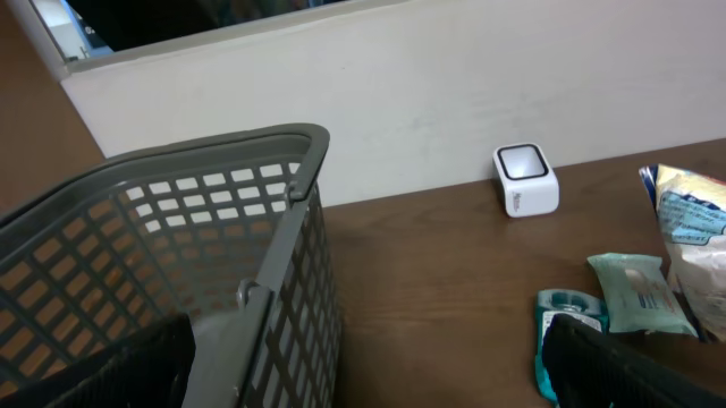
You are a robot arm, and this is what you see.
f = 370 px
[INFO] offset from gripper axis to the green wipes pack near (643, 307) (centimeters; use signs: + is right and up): [+31, -21]
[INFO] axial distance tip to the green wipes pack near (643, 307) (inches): 10
